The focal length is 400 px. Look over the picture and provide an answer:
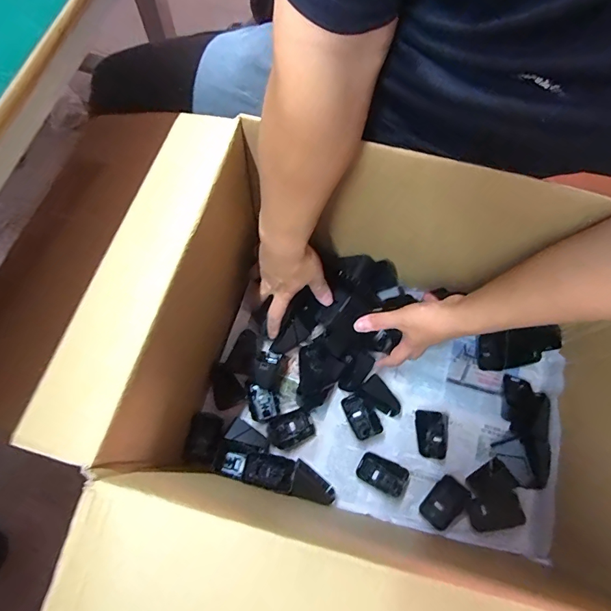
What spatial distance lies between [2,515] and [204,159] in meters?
0.790

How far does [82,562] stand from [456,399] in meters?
0.524

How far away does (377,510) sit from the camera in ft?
1.910

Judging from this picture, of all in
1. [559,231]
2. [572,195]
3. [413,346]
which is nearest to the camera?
[572,195]

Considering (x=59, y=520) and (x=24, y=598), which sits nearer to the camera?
(x=24, y=598)

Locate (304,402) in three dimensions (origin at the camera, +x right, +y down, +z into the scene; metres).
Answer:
(-0.001, 0.145, 0.603)

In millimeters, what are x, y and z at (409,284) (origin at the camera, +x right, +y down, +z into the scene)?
(171, -35, 667)

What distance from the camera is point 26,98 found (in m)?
0.264

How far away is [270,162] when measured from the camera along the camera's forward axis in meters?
0.372

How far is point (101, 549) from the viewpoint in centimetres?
29.0

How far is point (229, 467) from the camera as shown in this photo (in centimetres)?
56.5

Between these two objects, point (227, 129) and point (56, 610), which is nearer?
point (56, 610)

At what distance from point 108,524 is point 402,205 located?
42.5cm

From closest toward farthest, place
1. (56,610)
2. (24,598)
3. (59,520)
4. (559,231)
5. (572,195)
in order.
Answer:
(56,610), (572,195), (559,231), (24,598), (59,520)

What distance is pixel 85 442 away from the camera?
1.046ft

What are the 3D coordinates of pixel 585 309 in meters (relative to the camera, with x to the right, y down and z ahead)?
(0.266, 0.003, 0.384)

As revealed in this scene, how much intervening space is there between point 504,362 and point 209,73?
57.3cm

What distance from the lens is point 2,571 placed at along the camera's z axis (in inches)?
27.71

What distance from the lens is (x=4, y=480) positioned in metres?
0.780

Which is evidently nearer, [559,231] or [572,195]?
[572,195]

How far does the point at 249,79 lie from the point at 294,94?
0.500 feet

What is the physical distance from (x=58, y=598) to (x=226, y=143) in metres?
0.399

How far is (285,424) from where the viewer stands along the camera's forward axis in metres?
0.604
